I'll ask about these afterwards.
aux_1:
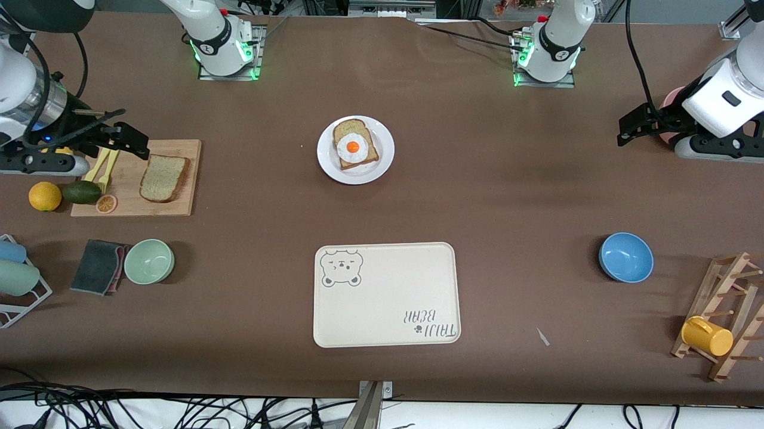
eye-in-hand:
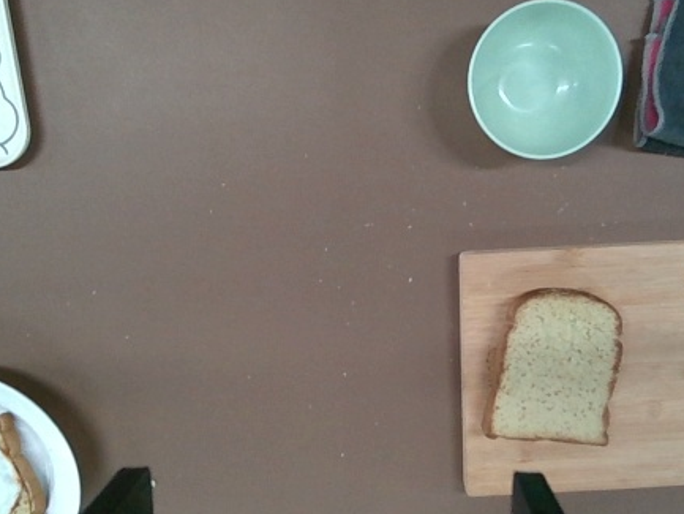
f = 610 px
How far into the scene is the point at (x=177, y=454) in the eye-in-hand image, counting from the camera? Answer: The camera is 0.598 meters from the point at (x=177, y=454) in the eye-in-hand image.
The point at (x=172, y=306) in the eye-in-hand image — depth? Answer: Close to 0.569 meters.
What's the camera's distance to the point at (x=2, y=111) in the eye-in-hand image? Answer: Roughly 0.540 meters.
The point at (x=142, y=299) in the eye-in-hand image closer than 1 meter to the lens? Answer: Yes
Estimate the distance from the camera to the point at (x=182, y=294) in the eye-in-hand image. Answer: Looks like 0.567 meters.
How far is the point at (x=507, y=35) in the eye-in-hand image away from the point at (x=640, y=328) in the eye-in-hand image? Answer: They're about 0.283 meters apart.
